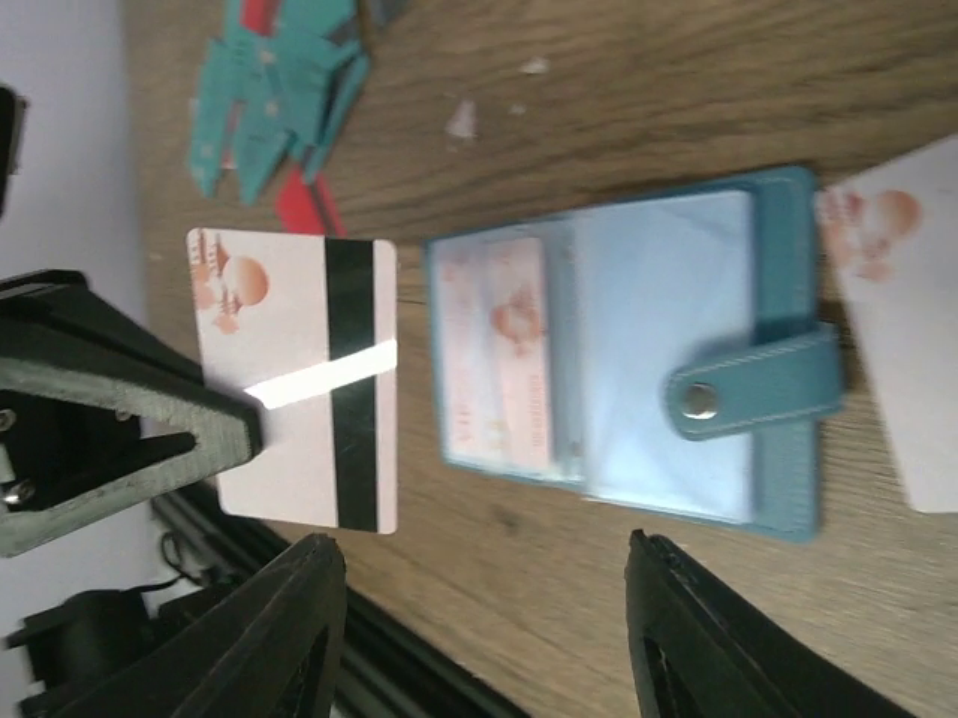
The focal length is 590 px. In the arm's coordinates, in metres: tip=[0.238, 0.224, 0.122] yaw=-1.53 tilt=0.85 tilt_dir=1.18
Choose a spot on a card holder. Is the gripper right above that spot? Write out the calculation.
Card holder: at (669, 377)
Going straight down, the gripper lands at: (744, 451)
Gap right in the picture ≈ -0.020 m
Gap up in the picture ≈ 0.020 m
Picture right, in the arm's axes = (cos(yaw), sin(yaw)) = (cos(-1.53), sin(-1.53)) = (0.041, -0.999)
Picture up, in the arm's axes = (-sin(yaw), cos(yaw)) = (0.999, 0.041)
Move = gap right × picture right + gap up × picture up = -0.020 × (0.041, -0.999) + 0.020 × (0.999, 0.041) = (0.019, 0.021) m
Target = tip + move = (0.238, 0.224) + (0.019, 0.021) = (0.257, 0.245) m
Distance to move = √(0.019² + 0.021²) = 0.028 m
Lined up (within 0.02 m)? 0.028 ≥ 0.02, so no
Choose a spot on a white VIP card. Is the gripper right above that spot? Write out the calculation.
White VIP card: at (294, 307)
Going straight down, the gripper lands at: (744, 451)
Gap right in the picture ≈ -0.075 m
Gap up in the picture ≈ 0.041 m
Picture right, in the arm's axes = (cos(yaw), sin(yaw)) = (cos(-1.53), sin(-1.53)) = (0.041, -0.999)
Picture up, in the arm's axes = (-sin(yaw), cos(yaw)) = (0.999, 0.041)
Move = gap right × picture right + gap up × picture up = -0.075 × (0.041, -0.999) + 0.041 × (0.999, 0.041) = (0.038, 0.077) m
Target = tip + move = (0.238, 0.224) + (0.038, 0.077) = (0.276, 0.301) m
Distance to move = √(0.038² + 0.077²) = 0.086 m
Lined up (within 0.02 m)? 0.086 ≥ 0.02, so no
